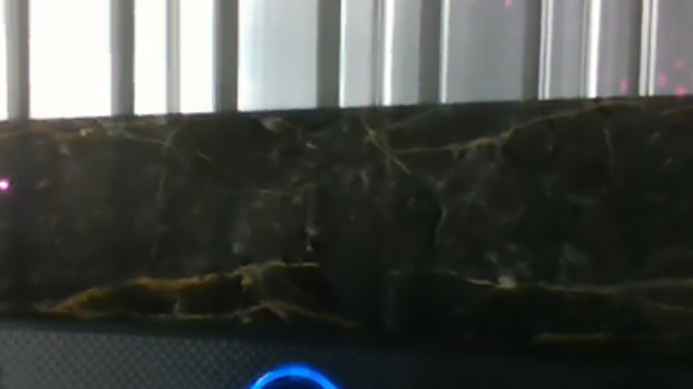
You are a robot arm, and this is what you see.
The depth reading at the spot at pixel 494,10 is 30.7 cm.
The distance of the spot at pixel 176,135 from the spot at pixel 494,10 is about 12.5 cm.
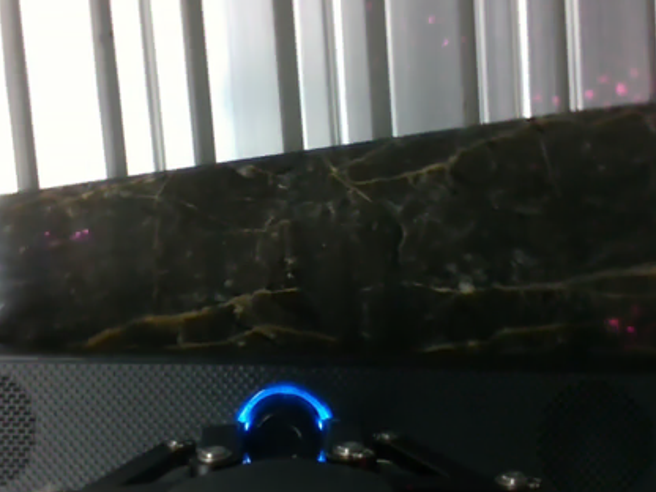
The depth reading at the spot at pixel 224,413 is 24.8 cm.
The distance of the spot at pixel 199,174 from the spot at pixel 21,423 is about 11.7 cm.
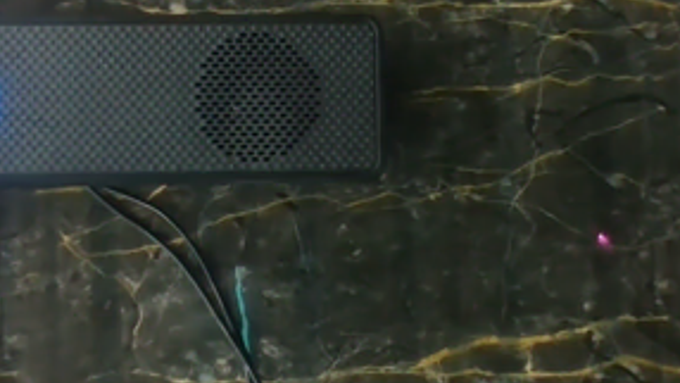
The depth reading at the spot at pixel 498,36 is 39.9 cm.
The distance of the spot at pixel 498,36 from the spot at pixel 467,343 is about 11.5 cm.
